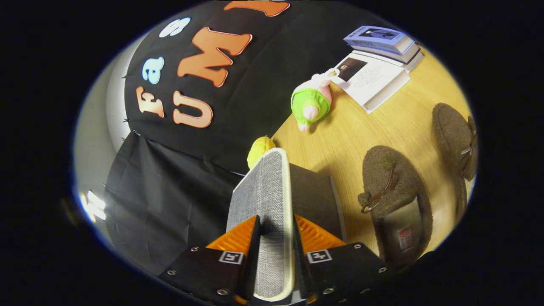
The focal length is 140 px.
The distance from the camera to pixel (280, 247) is 0.103 m.
The wooden table @ (340, 140) sits 0.313 m from the camera.
From pixel (262, 90) to the wooden table @ (340, 140) it is 0.516 m.
Of pixel (262, 90) and pixel (280, 222), the camera is closer to pixel (280, 222).
